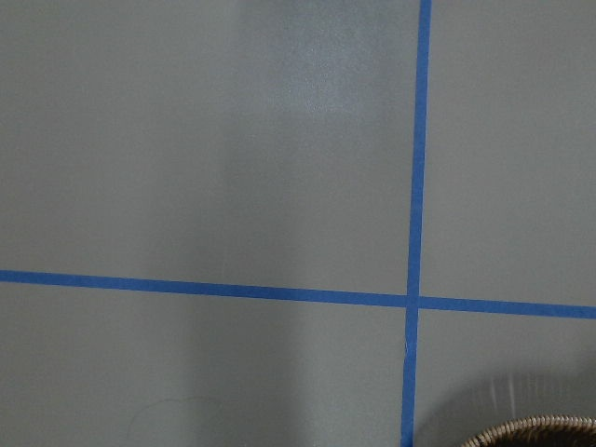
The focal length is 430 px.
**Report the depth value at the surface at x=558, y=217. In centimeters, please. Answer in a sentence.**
From where the picture was taken, the surface at x=558, y=217 is about 35.8 centimeters away.

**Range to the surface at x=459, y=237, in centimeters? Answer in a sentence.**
Relative to the camera, the surface at x=459, y=237 sits at a depth of 36.0 centimeters.

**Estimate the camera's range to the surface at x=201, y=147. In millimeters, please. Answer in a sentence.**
In camera coordinates, the surface at x=201, y=147 has a depth of 375 millimeters.

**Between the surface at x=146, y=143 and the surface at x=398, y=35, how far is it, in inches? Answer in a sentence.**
The direct distance between the surface at x=398, y=35 and the surface at x=146, y=143 works out to 9.4 inches.

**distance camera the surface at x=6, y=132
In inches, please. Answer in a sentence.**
In camera coordinates, the surface at x=6, y=132 has a depth of 15.1 inches.

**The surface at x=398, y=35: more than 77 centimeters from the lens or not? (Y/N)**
N

